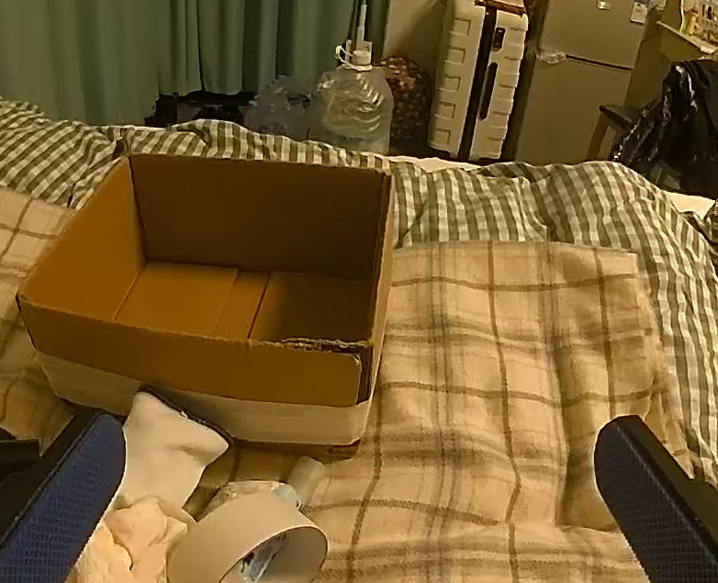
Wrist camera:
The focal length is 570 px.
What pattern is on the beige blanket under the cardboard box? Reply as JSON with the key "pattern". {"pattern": "plaid"}
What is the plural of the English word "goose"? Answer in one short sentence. The plural of "goose" is "geese".
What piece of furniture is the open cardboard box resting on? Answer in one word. Bed
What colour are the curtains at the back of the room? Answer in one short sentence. The curtains are green.
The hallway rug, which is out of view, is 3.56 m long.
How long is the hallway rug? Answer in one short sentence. The hallway rug is 3.56 m long.
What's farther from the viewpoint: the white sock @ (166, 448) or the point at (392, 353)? the point at (392, 353)
